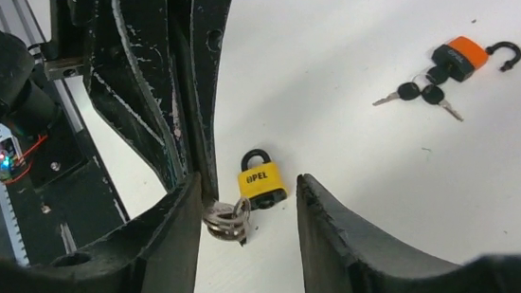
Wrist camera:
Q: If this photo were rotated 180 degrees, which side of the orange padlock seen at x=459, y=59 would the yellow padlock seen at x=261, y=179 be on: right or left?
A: Right
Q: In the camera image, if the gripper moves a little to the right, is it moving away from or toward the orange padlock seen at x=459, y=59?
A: Toward
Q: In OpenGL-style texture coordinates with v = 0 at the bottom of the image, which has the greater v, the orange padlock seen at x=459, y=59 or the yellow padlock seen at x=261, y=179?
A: The orange padlock
